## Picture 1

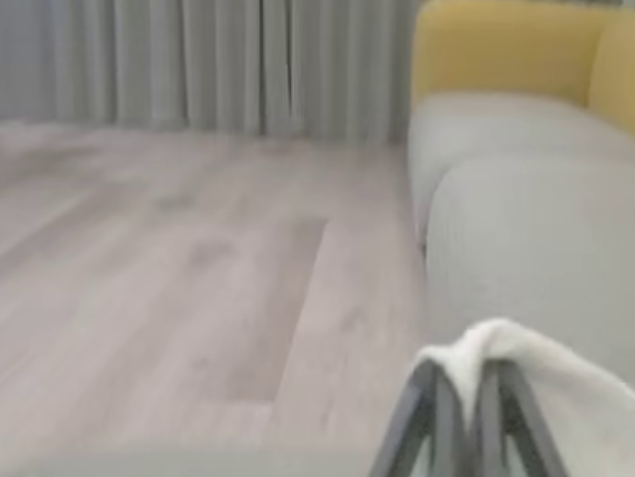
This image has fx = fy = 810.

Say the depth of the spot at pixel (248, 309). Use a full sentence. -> In this image, the depth of the spot at pixel (248, 309) is roughly 1.73 m.
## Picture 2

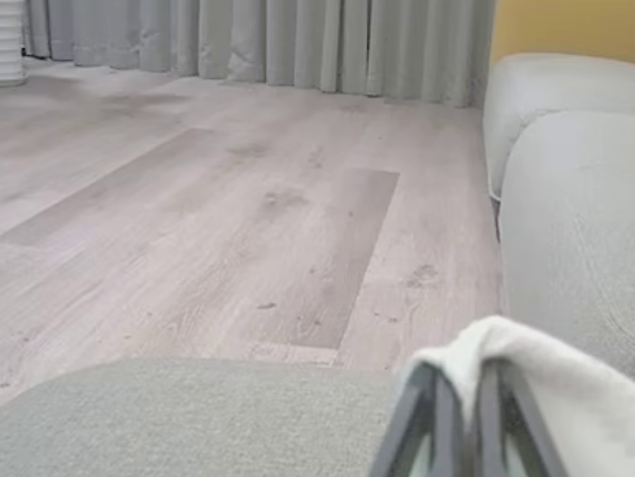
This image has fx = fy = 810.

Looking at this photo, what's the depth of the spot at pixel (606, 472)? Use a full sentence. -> The camera sees the spot at pixel (606, 472) at a depth of 0.10 m.
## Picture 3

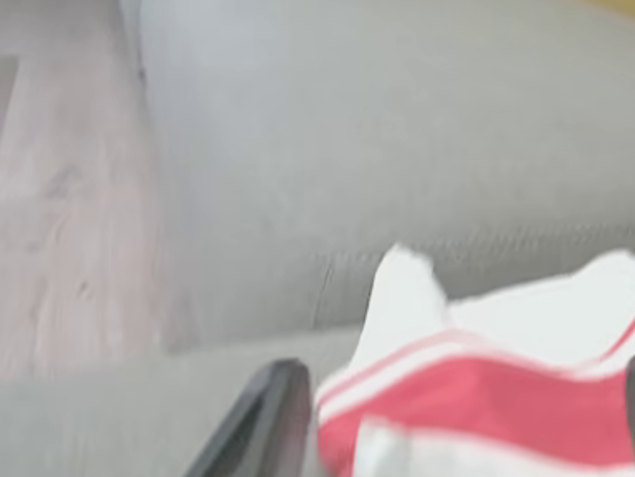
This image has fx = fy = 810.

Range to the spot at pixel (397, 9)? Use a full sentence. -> Measured from the camera, the spot at pixel (397, 9) is 0.86 m away.
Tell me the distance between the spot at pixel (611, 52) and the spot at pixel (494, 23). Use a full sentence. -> The segment joining the spot at pixel (611, 52) and the spot at pixel (494, 23) has a length of 0.13 m.
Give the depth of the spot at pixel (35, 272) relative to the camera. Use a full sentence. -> Along the camera's viewing axis, the spot at pixel (35, 272) is 1.13 m out.
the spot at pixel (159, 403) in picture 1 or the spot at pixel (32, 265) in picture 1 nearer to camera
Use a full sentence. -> Of the two, the spot at pixel (159, 403) in picture 1 and the spot at pixel (32, 265) in picture 1, the one nearest the camera is the spot at pixel (159, 403) in picture 1.
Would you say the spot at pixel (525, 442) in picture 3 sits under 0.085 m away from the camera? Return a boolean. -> False
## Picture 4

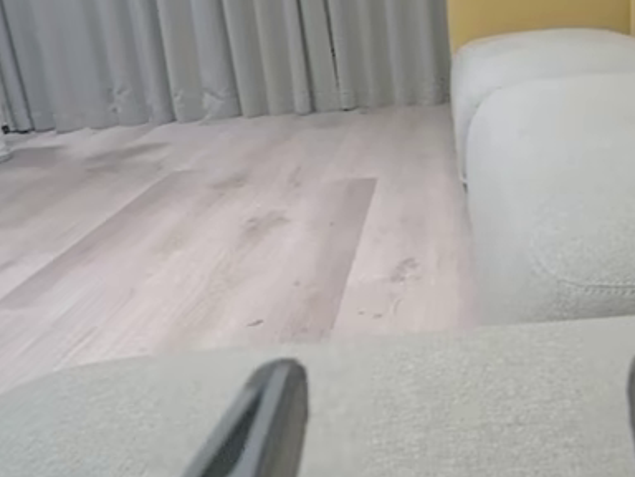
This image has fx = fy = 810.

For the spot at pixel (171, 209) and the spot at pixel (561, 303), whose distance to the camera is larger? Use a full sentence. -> When the spot at pixel (171, 209) and the spot at pixel (561, 303) are compared by camera distance, the farther is the spot at pixel (171, 209).
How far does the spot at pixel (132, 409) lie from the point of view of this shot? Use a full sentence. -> The image puts the spot at pixel (132, 409) at a depth of 0.44 m.
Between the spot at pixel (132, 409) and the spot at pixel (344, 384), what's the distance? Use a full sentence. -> Between the spot at pixel (132, 409) and the spot at pixel (344, 384), the distance is 0.11 m.
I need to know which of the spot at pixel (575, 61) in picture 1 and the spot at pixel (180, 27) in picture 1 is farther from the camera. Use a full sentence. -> Comparing the spot at pixel (180, 27) in picture 1 and the spot at pixel (575, 61) in picture 1, the more distant object is the spot at pixel (180, 27) in picture 1.
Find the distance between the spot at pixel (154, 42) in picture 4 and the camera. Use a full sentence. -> The distance between the lens and the spot at pixel (154, 42) in picture 4 is 3.89 m.
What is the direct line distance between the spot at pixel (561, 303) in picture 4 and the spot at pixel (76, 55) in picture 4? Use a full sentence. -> The vector from the spot at pixel (561, 303) in picture 4 to the spot at pixel (76, 55) in picture 4 has a length of 3.65 m.
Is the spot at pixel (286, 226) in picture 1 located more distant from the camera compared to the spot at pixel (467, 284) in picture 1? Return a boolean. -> True
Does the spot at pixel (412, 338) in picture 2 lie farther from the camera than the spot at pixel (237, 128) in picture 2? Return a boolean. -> False
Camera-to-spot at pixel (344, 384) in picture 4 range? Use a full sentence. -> The camera's distance to the spot at pixel (344, 384) in picture 4 comes out to 0.41 m.
